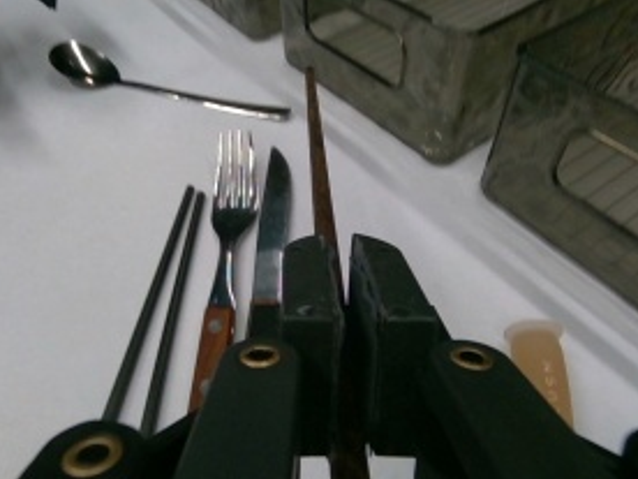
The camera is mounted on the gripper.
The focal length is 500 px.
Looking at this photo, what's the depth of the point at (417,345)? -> 7.3 centimeters.
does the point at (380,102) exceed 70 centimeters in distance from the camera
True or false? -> False.
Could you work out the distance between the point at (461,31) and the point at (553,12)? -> 5.9 centimeters.
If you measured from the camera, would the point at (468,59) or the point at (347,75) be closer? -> The point at (468,59).
